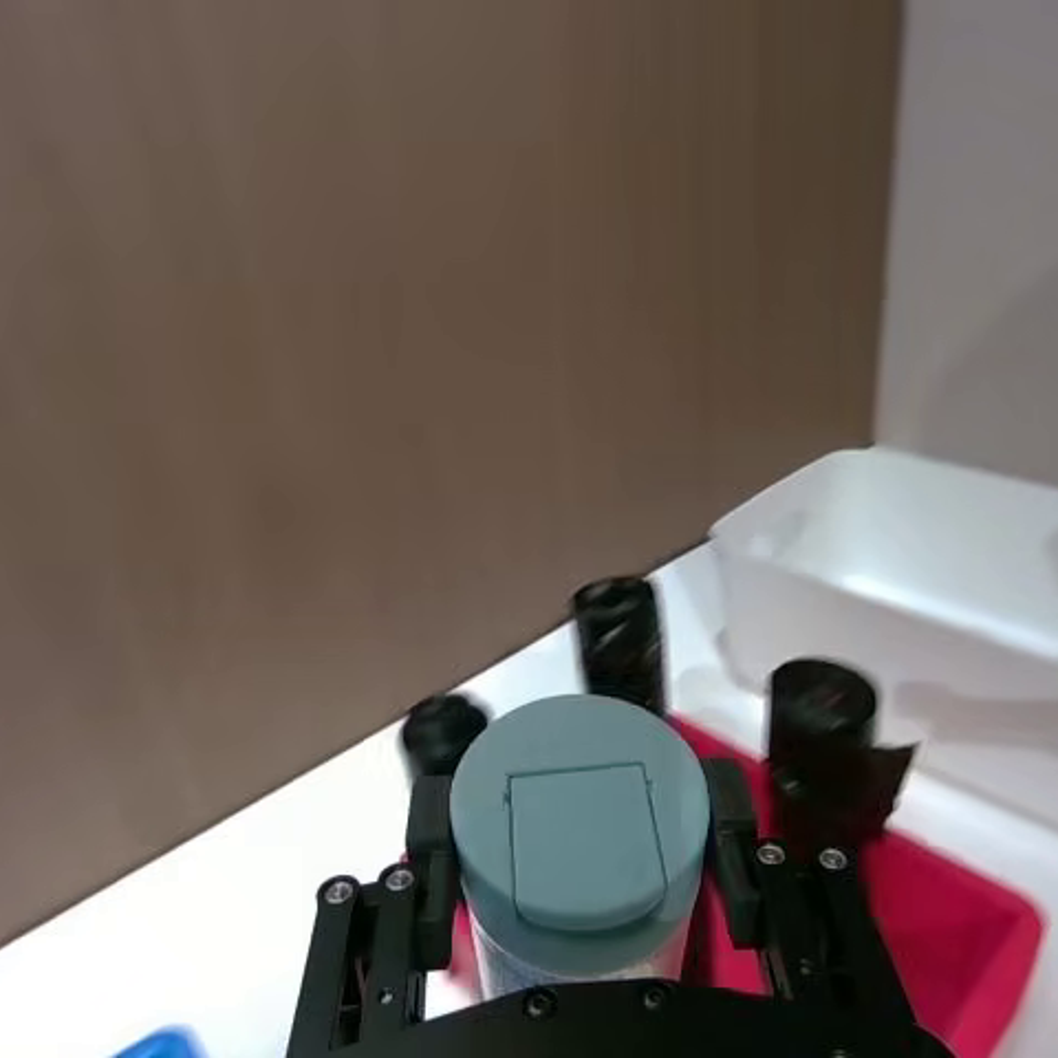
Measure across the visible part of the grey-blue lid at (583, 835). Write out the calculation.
Physical size ≈ 4.8 cm
Edges: (455, 835), (706, 835)
Apparent size = 706 − 455 = 251 px
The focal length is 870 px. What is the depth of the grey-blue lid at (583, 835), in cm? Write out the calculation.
Depth = focal length × physical size ÷ apparent size = 870 × 4.8 ÷ 251 = 16.6 cm
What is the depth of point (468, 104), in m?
0.533
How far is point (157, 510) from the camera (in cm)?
47.6
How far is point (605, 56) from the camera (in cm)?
58.7
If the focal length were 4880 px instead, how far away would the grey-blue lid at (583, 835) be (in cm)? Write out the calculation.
Depth = focal length × physical size ÷ apparent size = 4880 × 4.8 ÷ 251 = 93.3 cm
